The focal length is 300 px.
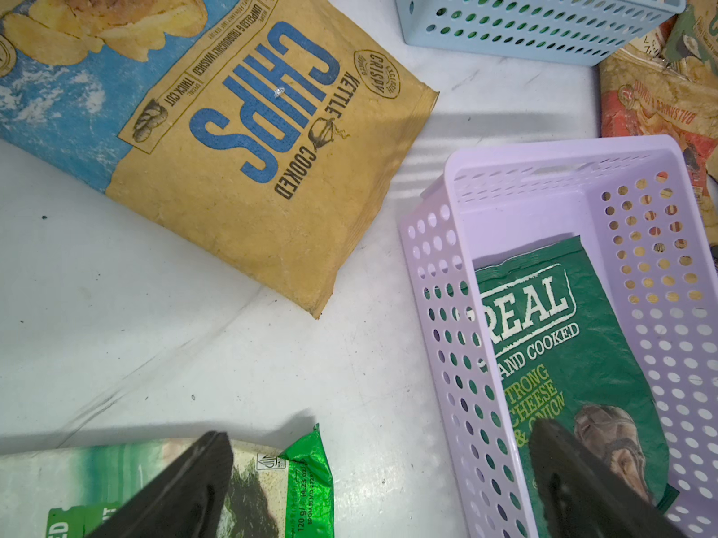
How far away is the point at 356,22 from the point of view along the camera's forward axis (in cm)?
25.4

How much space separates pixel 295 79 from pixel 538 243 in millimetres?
249

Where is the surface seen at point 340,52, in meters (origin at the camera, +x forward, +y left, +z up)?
(0.225, 0.014, 0.150)

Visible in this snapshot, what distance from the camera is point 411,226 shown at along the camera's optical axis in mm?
221

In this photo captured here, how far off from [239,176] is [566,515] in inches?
7.92

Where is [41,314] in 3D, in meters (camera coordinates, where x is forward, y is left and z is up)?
(0.161, 0.168, -0.023)

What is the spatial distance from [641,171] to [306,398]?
1.126 feet

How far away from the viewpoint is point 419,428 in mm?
228

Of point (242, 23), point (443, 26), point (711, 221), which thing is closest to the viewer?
point (242, 23)

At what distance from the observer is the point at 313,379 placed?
20.6 centimetres

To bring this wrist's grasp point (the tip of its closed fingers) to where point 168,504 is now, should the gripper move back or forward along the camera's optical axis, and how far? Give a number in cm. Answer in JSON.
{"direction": "back", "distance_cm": 2.6}

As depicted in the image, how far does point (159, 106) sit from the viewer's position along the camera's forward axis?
0.176 meters

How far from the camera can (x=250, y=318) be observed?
0.645 ft

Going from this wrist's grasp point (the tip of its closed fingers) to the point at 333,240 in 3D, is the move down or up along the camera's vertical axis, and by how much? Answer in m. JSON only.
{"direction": "up", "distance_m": 0.068}

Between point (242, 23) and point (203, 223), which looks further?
point (242, 23)

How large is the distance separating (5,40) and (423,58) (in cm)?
27.5

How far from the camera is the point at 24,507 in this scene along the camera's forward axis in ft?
0.491

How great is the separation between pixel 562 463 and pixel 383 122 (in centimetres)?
22.0

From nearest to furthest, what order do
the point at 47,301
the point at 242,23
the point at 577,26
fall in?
the point at 47,301, the point at 242,23, the point at 577,26

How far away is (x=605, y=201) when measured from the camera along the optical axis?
303 mm

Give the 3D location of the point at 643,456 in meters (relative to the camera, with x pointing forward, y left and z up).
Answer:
(0.260, -0.249, -0.154)

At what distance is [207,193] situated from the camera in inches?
7.00

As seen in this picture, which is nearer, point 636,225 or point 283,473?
point 283,473

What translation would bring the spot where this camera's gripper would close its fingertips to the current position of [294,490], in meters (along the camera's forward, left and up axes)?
(0.085, 0.040, -0.073)

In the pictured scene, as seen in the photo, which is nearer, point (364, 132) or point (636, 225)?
point (364, 132)

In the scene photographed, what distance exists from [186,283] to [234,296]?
0.028 metres

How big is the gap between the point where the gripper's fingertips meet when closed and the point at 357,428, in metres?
0.129
